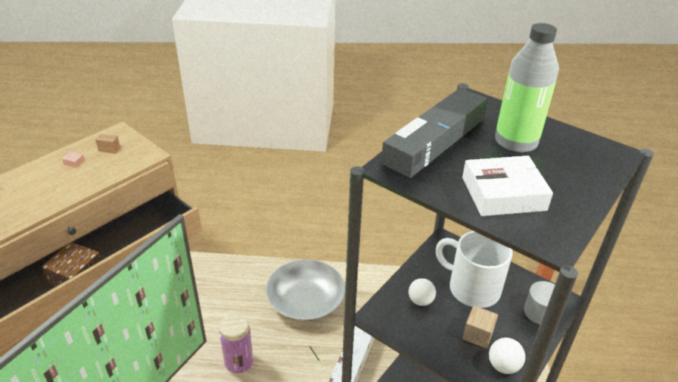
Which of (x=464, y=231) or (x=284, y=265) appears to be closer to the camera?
(x=284, y=265)

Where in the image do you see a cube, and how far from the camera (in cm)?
[480,327], 91.0 cm

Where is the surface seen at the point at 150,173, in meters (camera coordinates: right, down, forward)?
(-0.662, -0.062, 2.134)

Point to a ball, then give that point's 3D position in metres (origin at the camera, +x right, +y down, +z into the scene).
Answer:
(422, 292), at (0.132, 0.160, 0.962)

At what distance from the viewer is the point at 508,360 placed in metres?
0.86

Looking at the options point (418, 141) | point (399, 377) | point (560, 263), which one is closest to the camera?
point (560, 263)

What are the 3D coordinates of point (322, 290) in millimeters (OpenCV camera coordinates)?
(-38, 229, 1403)

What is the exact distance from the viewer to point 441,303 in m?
0.99

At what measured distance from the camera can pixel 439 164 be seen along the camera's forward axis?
0.79m

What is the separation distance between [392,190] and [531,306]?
362mm

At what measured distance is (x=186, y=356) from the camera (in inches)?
43.04

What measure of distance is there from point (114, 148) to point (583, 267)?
200.8 cm

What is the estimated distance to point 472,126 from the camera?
0.85 meters

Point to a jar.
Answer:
(236, 343)

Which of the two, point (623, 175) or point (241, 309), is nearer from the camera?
point (623, 175)

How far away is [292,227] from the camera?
2.85 metres

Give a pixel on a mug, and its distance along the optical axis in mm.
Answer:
(472, 276), 950 mm

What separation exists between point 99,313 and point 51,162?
4.846 ft

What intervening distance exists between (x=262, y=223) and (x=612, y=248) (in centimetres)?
208.7

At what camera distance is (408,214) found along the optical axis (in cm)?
293.8

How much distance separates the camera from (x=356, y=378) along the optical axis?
1.21 metres
